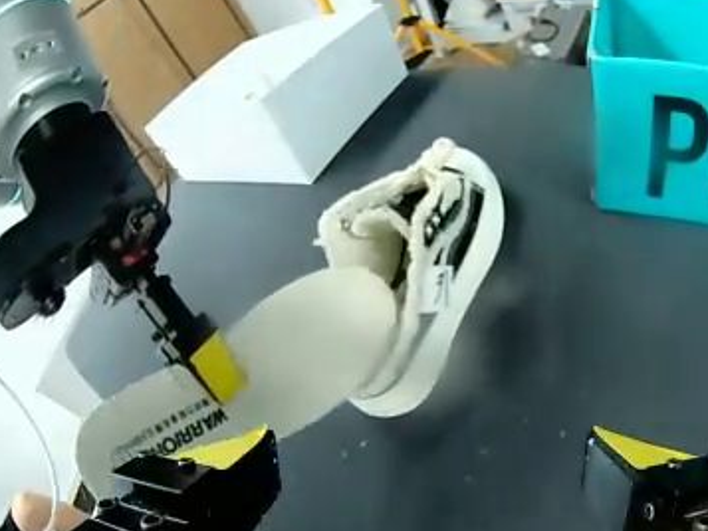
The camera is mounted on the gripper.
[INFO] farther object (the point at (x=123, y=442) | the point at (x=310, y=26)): point at (x=310, y=26)
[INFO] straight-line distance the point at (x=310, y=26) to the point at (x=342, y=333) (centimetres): 63.0
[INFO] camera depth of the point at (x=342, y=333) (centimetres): 26.1
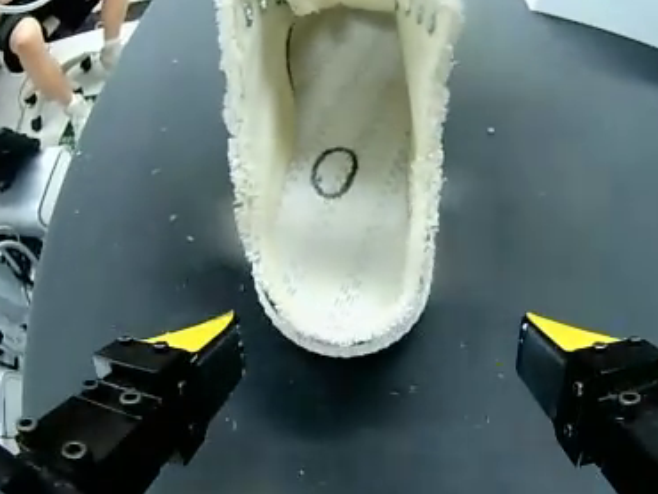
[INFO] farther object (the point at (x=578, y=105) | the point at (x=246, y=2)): point at (x=578, y=105)
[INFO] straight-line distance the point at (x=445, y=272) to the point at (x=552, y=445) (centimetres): 10.5
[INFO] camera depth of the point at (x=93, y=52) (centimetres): 134.7
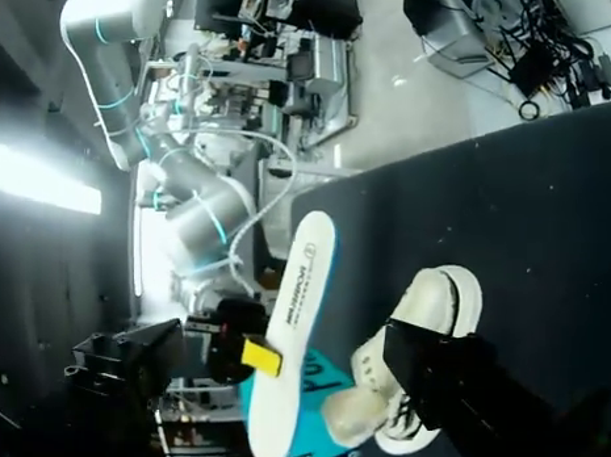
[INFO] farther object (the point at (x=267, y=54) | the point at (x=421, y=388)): point at (x=267, y=54)
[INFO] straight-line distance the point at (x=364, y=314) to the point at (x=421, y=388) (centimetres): 38.4
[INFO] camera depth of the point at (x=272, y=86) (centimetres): 224.6
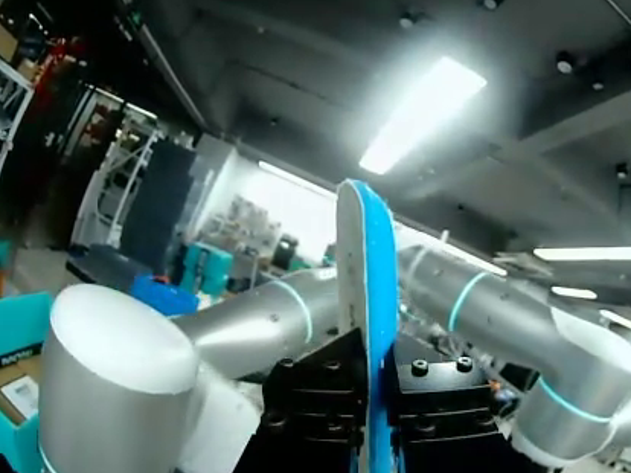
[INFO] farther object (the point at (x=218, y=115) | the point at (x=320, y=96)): point at (x=218, y=115)
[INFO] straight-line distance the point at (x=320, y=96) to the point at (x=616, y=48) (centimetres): 395.1
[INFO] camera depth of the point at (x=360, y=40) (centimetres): 262.5
